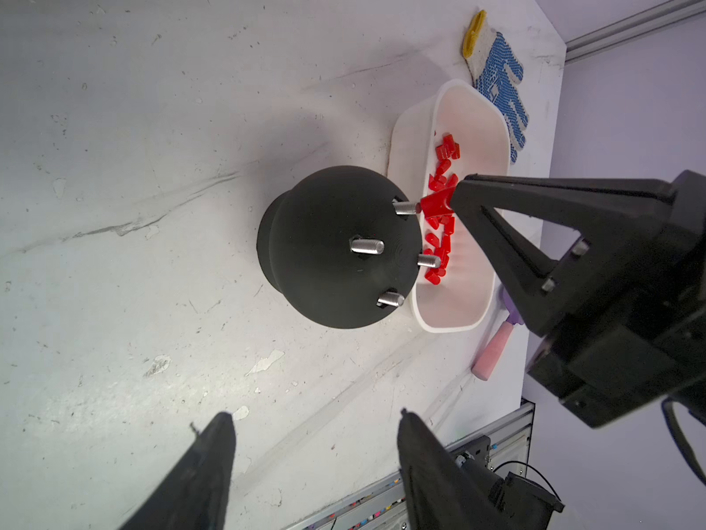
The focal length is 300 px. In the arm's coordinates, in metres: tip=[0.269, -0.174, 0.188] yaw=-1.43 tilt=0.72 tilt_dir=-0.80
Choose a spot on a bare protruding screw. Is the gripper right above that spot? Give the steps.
Bare protruding screw: at (362, 245)
Where the gripper would land: (195, 317)
Error right in the image ≈ 0.068 m
Error up in the image ≈ 0.053 m
Image right, in the arm's axes = (cos(yaw), sin(yaw)) = (cos(-1.43), sin(-1.43)) = (0.140, -0.990)
Image up, in the arm's axes = (-sin(yaw), cos(yaw)) = (0.990, 0.140)
Move = error right · image right + error up · image up = 0.068 · (0.140, -0.990) + 0.053 · (0.990, 0.140) = (0.062, -0.060) m
New position = tip + move = (0.269, -0.174) + (0.062, -0.060) = (0.331, -0.234) m
Distance to move = √(0.062² + (-0.060)²) = 0.086 m
Lined up (within 0.02 m)? 0.086 ≥ 0.02, so no
